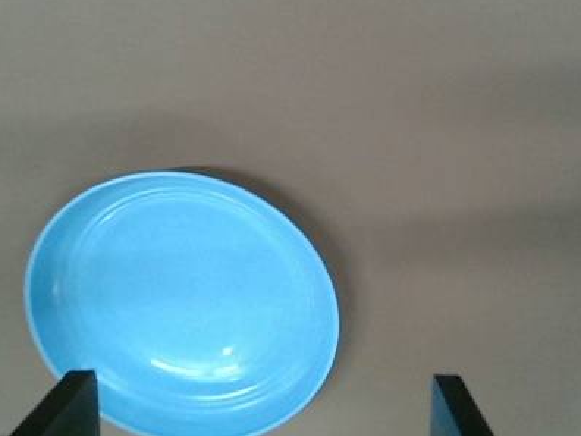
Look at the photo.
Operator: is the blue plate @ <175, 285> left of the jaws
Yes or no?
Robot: Yes
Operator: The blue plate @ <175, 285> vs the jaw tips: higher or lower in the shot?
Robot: Higher
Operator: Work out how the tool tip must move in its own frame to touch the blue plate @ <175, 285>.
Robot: 2.9 inches left, then 1.3 inches down, then 8.1 inches forward
